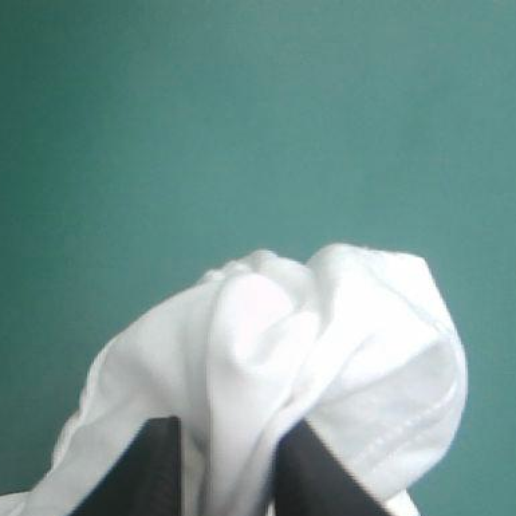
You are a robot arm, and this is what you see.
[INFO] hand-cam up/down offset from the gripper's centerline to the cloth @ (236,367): Up by 2 cm
